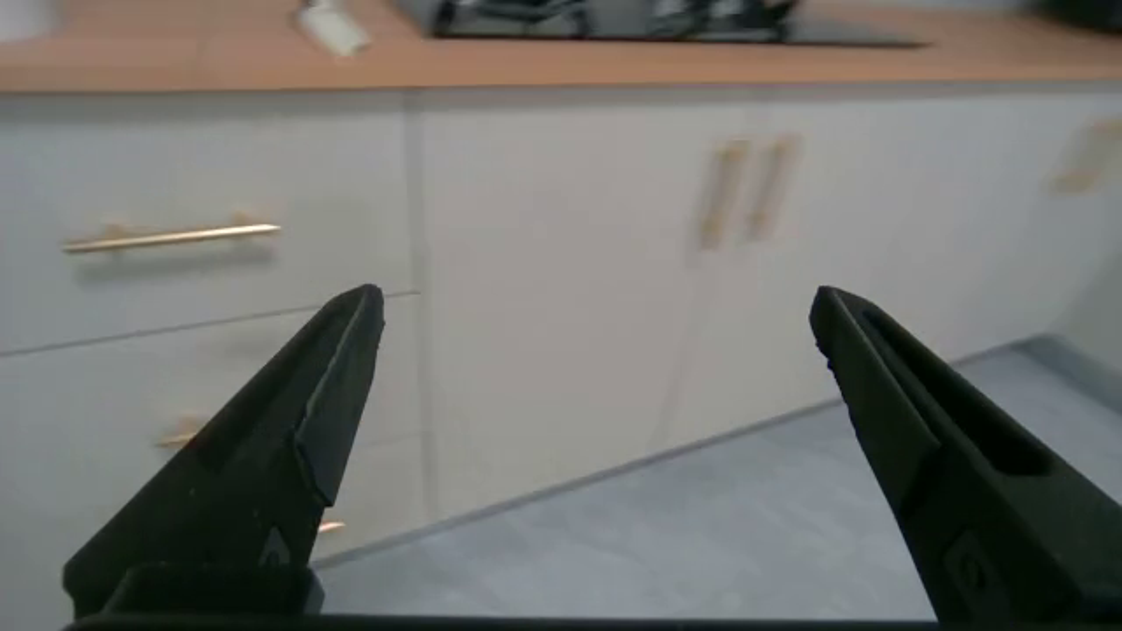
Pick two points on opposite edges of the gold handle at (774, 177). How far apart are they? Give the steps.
Physical size: about 15.2 cm
Edge pixels: (755, 239), (788, 135)
Size in the image = sqrt((788 - 755)^2 + (239 - 135)^2) = 109 px
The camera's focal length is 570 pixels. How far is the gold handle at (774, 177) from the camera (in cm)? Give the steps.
Distance = focal length * physical size / size in the image = 570 * 15.2 / 109 = 79.5 cm
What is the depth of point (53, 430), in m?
0.54
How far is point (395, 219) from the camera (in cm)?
55.9
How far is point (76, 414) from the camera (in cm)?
53.5
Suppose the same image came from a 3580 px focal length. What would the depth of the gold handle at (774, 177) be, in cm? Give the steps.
Distance = focal length * physical size / size in the image = 3580 * 15.2 / 109 = 499.2 cm
